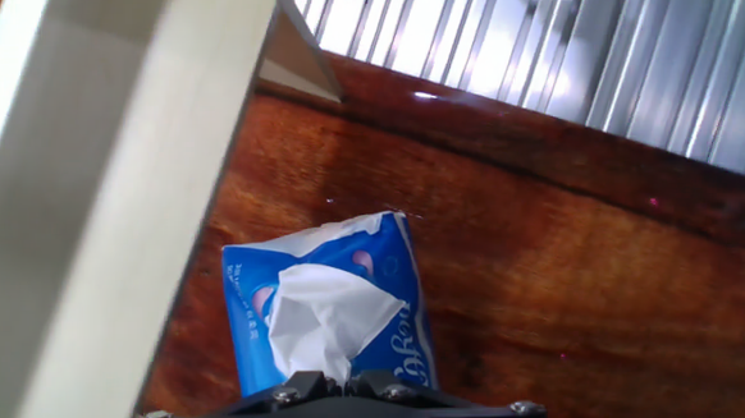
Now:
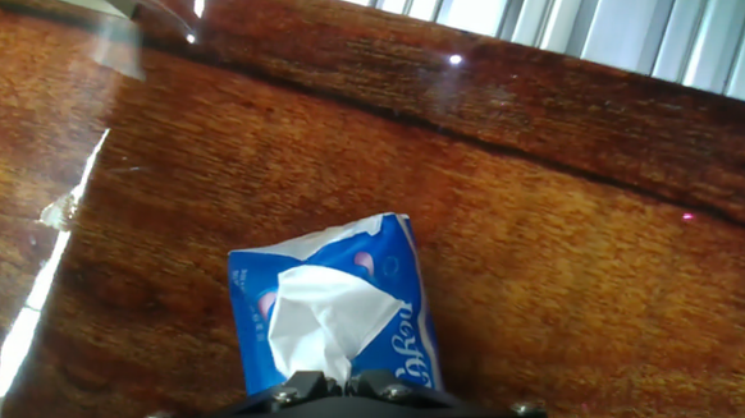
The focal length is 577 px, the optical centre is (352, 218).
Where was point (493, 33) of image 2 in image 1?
[576, 120]
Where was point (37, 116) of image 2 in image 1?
[279, 163]
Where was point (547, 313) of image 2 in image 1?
[605, 288]
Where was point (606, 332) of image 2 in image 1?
[638, 298]
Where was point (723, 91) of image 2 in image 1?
[708, 160]
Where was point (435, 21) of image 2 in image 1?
[539, 111]
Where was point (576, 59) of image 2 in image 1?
[625, 138]
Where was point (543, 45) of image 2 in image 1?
[604, 127]
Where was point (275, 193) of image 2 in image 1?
[438, 215]
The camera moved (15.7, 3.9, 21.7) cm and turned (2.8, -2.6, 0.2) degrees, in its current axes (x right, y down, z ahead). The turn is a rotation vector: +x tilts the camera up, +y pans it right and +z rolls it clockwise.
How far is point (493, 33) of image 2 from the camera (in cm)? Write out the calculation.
Match in image 1: (576, 120)
Lens distortion: small
Without the rotation = (576, 120) rotated by (-2.8, 2.6, -0.2) degrees = (605, 146)
Disparity in y = 146 - 33 = 113 px
Pixels from centre = 146 - 218 = -72 px
Depth = (focal length * move down - pixels from centre * move ahead) / disparity = (577 * 3.9 - (-72) * 21.7) / 113 = (2250.3 - (-1562.4)) / 113 = 3812.7 / 113 = 33.7 cm
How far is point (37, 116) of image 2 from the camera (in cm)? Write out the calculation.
Match in image 1: (279, 163)
Lens distortion: small
Without the rotation = (279, 163) rotated by (-2.8, 2.6, -0.2) degrees = (306, 192)
Disparity in x = 306 - 37 = 269 px
Pixels from centre = 306 - 352 = -46 px
Depth = (focal length * move right - pixels from centre * move ahead) / disparity = (577 * 15.7 - (-46) * 21.7) / 269 = (9058.9 - (-998.2)) / 269 = 10057.1 / 269 = 37.4 cm
